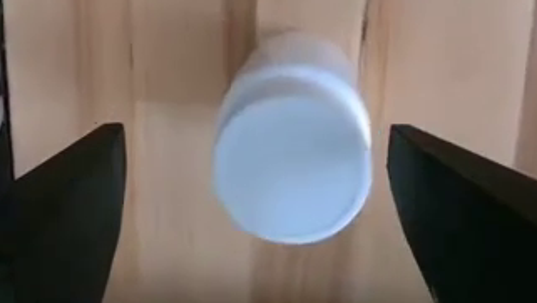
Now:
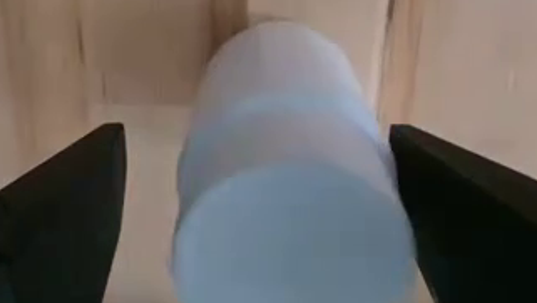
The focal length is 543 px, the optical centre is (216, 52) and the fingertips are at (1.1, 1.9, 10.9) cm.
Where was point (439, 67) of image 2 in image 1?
[404, 75]
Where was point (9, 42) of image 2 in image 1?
[78, 52]
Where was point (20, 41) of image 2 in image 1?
[86, 51]
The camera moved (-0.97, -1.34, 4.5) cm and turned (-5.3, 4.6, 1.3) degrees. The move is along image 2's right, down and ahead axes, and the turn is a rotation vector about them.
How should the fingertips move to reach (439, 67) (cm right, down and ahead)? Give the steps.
Same point in image 1: (404, 75)
Lens distortion: small
Without the rotation = (404, 75) rotated by (5.3, -4.6, -1.3) degrees = (356, 21)
Disparity in x = 356 - 439 = -83 px
Pixels from centre = 356 - 216 = 140 px
Depth = (focal length × move right - pixels from centre × move ahead) / disparity = (543 × (-0.97) - 140 × 4.5) / (-83) = (-526.71 - 630) / (-83) = -1156.71 / (-83) = 13.9 cm
Right of the camera = (x - centre x) × depth / focal length = (439 - 216) × 13.9 / 543 = 5.7 cm
Down from the camera = (y - centre y) × depth / focal length = (67 - 52) × 13.9 / 543 = 0.4 cm
From the fingertips = (right, down, depth) - fingertips = (5.7, 0.4, 13.9) - (1.1, 1.9, 10.9) = (4.6, -1.5, 3.0) cm
Between the fingers? no
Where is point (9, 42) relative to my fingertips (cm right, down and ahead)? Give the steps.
Same point in image 1: (78, 52)
Lens distortion: small
Without the rotation = (78, 52) rotated by (5.3, -4.6, -1.3) degrees = (29, 5)
Disparity in y = 5 - 42 = -37 px
Pixels from centre = 5 - 52 = -47 px
Depth = (focal length × move down - pixels from centre × move ahead) / disparity = (543 × (-1.34) - (-47) × 4.5) / (-37) = (-727.62 - (-211.5)) / (-37) = -516.12 / (-37) = 13.9 cm
Right of the camera = (x - centre x) × depth / focal length = (9 - 216) × 13.9 / 543 = -5.3 cm
Down from the camera = (y - centre y) × depth / focal length = (42 - 52) × 13.9 / 543 = -0.3 cm
From the fingertips = (right, down, depth) - fingertips = (-5.3, -0.3, 13.9) - (1.1, 1.9, 10.9) = (-6.4, -2.2, 3.0) cm
Between the fingers? no
